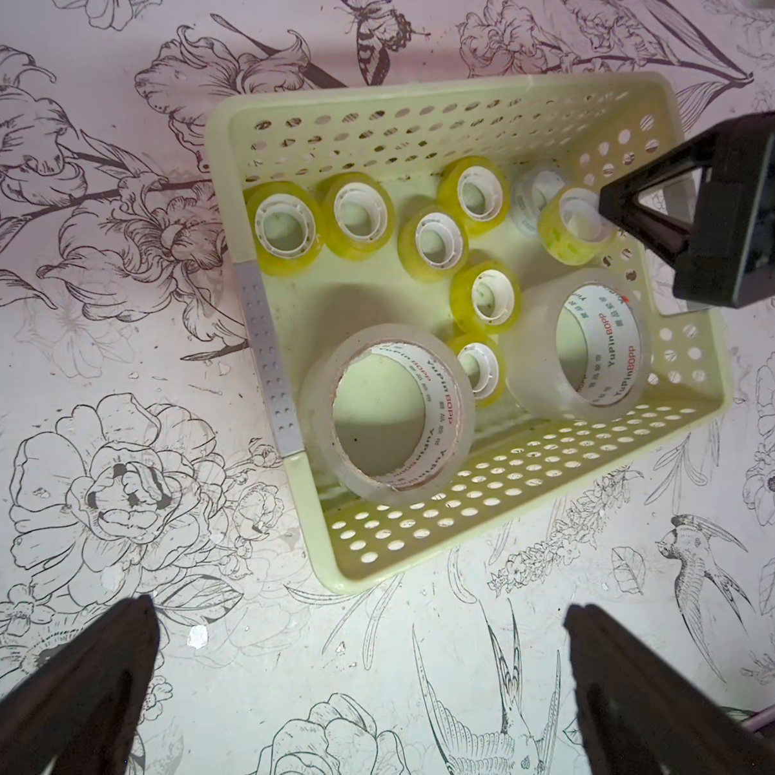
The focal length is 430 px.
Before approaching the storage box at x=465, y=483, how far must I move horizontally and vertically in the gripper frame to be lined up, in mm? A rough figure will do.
Right 64 mm and down 83 mm.
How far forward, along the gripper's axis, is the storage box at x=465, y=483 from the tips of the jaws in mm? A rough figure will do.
147 mm.
